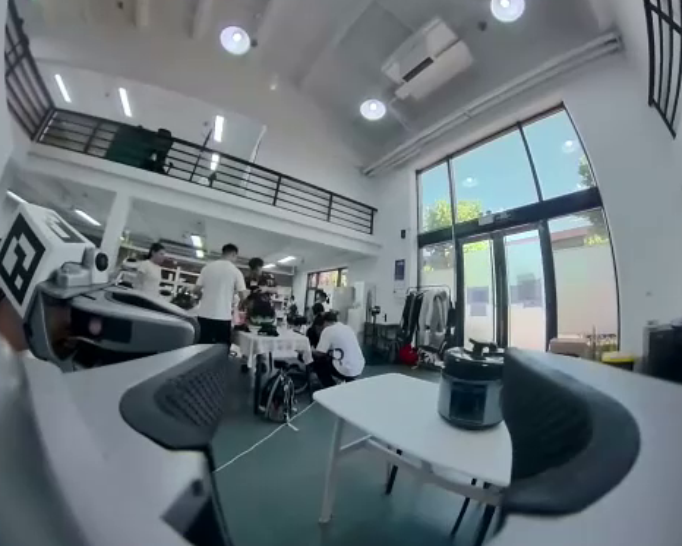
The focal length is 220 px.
The image puts the spot at pixel (274, 395) at a depth of seven feet.
Looking at the spot at pixel (365, 253) and the spot at pixel (325, 374), the camera sits closer to the spot at pixel (325, 374).
Seen from the camera, the spot at pixel (517, 133) lies at a depth of eleven feet.
Along the camera's viewing axis, the spot at pixel (199, 152) is fifteen feet out.
Seen from the camera, the spot at pixel (242, 179) lies at a depth of sixteen feet.
